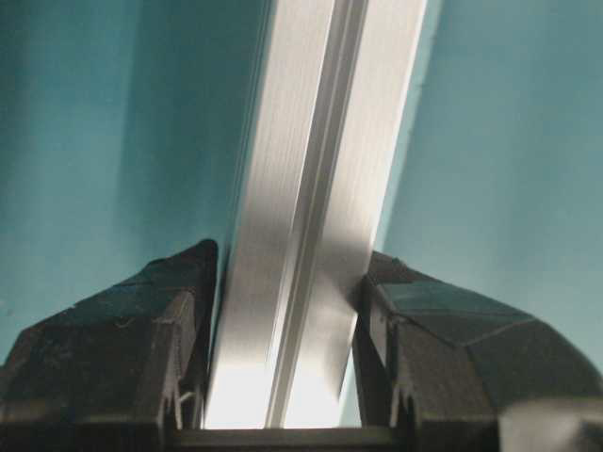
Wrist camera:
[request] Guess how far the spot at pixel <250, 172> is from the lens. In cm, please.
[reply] approximately 11.6 cm
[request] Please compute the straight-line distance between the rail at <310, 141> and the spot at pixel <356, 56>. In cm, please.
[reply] approximately 1.8 cm
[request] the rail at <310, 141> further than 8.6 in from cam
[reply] no
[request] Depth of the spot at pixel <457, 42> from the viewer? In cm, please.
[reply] approximately 23.5 cm
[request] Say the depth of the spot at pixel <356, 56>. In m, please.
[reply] approximately 0.115 m
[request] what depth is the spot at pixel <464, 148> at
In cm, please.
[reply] approximately 24.3 cm
